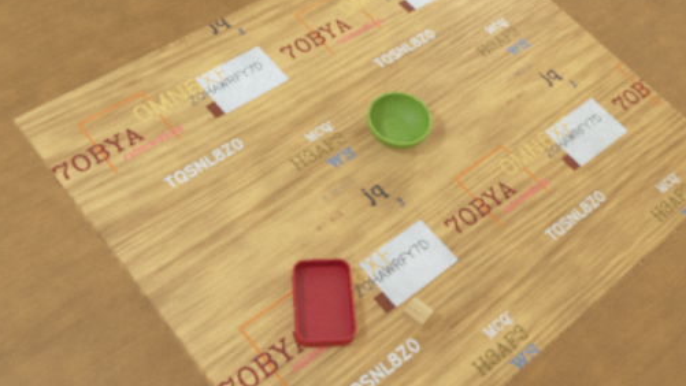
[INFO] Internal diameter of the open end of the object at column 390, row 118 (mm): 79
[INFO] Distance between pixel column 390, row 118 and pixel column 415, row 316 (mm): 293
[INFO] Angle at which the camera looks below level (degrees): 58
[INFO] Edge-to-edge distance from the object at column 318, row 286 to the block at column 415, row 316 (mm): 57
